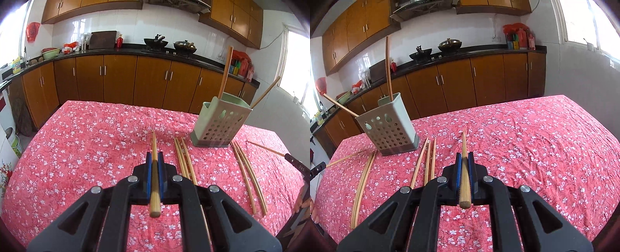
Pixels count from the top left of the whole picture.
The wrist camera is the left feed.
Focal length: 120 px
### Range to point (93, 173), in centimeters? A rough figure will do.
19cm

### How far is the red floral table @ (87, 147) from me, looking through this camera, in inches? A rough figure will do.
9in

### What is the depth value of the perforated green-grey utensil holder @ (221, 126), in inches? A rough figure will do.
10in

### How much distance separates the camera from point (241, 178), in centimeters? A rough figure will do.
23cm

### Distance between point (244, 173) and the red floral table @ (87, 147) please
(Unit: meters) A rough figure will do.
0.41m

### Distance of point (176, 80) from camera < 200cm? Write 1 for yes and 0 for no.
1

